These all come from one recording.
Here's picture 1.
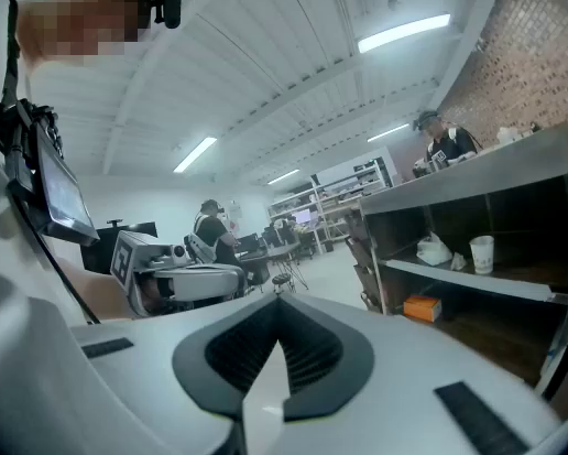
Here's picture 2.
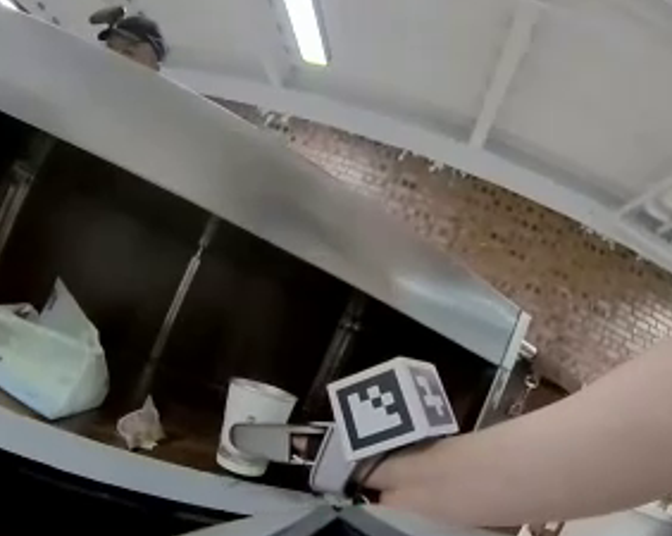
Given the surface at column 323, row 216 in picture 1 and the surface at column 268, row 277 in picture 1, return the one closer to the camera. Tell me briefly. The surface at column 268, row 277 in picture 1 is closer.
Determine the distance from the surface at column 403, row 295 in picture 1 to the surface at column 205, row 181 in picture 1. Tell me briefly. Roughly 3.91 m.
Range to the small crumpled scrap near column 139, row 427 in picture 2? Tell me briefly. 0.30 m.
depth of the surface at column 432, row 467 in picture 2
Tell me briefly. It's 0.23 m away.
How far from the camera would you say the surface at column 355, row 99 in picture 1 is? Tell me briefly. Its depth is about 2.15 m.
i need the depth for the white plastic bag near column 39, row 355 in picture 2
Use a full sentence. The camera is 0.28 m from the white plastic bag near column 39, row 355 in picture 2.
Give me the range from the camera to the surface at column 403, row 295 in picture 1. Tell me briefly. It's 0.70 m away.
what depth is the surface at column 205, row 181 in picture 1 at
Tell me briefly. About 3.47 m.
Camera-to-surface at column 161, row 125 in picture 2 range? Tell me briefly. Close to 0.25 m.
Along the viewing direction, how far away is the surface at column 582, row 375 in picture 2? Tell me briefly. Maybe 2.00 m.
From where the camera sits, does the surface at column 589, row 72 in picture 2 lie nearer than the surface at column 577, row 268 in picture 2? Yes
